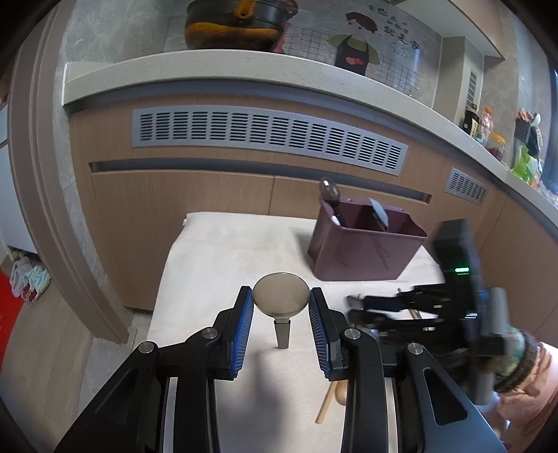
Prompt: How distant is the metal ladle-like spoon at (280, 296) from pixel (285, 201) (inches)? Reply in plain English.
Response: Around 14.2 in, point to point.

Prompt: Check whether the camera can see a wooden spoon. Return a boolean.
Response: True

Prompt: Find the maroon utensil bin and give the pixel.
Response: (362, 247)

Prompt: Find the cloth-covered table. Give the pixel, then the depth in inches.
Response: (216, 265), 12.7 in

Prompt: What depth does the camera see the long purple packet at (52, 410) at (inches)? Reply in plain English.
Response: I can't find the long purple packet in this picture.

